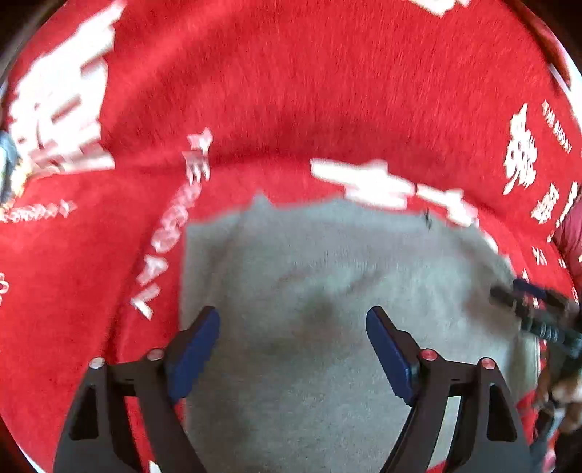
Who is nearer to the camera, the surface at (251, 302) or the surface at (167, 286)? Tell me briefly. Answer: Looks like the surface at (251, 302).
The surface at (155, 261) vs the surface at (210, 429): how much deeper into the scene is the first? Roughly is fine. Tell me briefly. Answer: About 0.10 meters further away.
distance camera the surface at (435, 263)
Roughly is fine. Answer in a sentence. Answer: It's about 0.21 meters away.
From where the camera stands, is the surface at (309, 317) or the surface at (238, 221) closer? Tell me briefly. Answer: Looks like the surface at (309, 317).
